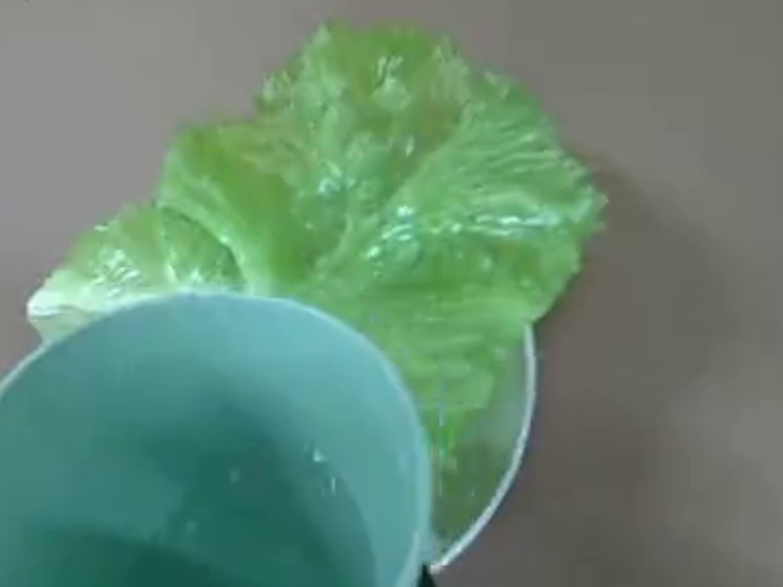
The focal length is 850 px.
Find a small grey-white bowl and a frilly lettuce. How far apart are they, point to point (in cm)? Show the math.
Small grey-white bowl: pixel (503, 457), depth ≈ 20.1 cm
Frilly lettuce: pixel (375, 231), depth ≈ 22.1 cm
Offset in the image plane ≈ 6.2 cm
Depth offset = 22.1 - 20.1 = 2.0 cm
Total distance = √(offset in the image plane² + depth offset²) = √(6.2² + 2.0²) = 6.5 cm
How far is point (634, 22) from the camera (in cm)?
25.9
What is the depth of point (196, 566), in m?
0.17
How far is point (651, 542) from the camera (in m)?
0.22
